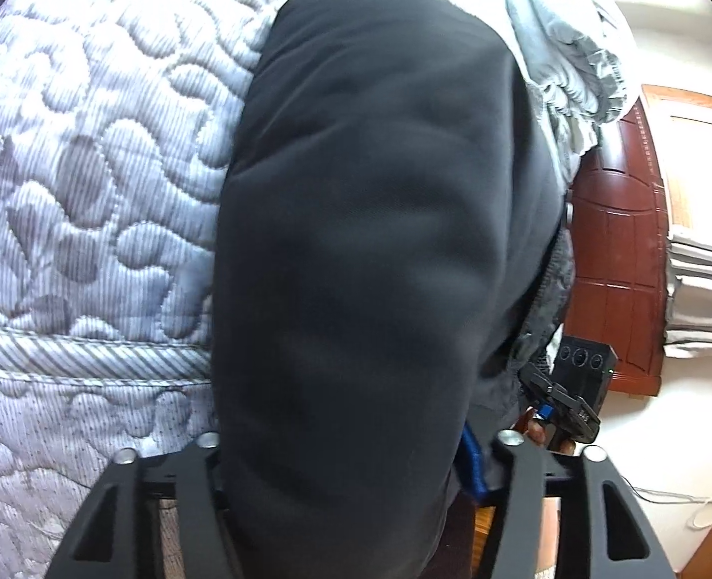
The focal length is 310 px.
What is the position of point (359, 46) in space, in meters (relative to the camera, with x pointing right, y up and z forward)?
(0.001, 0.072, 0.070)

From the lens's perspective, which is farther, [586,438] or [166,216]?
[586,438]

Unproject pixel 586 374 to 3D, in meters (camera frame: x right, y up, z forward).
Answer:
(0.251, -0.091, 0.257)

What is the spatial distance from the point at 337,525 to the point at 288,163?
0.319ft

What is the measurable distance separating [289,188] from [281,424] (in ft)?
0.192

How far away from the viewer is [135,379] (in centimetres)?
8.2

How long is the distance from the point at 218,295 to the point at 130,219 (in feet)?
0.131

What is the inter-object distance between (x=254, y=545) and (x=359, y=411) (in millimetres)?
58

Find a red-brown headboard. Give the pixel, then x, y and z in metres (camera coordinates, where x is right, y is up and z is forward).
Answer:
(614,268), at (1.133, 0.102, 0.994)

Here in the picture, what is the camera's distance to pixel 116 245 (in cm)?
7.3

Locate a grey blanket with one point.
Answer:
(570, 63)

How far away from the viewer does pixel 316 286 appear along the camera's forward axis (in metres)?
0.069

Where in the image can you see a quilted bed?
[84,184]

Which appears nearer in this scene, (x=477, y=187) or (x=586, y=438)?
(x=477, y=187)

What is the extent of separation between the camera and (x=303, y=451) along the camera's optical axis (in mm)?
67

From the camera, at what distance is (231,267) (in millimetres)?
79

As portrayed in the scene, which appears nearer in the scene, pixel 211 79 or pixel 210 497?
pixel 210 497

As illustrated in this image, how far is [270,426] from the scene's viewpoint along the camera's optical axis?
0.070 m

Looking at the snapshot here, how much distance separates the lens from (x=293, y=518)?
0.065 m

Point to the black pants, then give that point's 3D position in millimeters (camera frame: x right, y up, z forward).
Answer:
(359, 259), at (1, 7, 68)

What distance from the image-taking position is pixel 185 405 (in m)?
0.098
